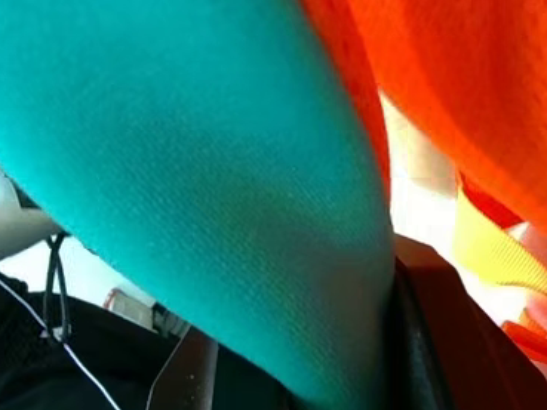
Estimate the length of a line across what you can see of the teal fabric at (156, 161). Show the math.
True span ≈ 2.9 cm
Edge pixels: (73, 234), (309, 29)
Span in the image = √((309 − 73)² + (234 − 29)²) = 313 px
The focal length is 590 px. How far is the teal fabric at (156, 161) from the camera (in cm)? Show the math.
Distance = focal length × true span / span in the image = 590 × 2.9 / 313 = 5.5 cm
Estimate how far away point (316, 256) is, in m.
0.059
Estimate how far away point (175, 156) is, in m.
0.054
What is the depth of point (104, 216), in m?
0.055
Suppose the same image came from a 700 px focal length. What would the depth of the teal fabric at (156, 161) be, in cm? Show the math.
Distance = focal length × true span / span in the image = 700 × 2.9 / 313 = 6.5 cm
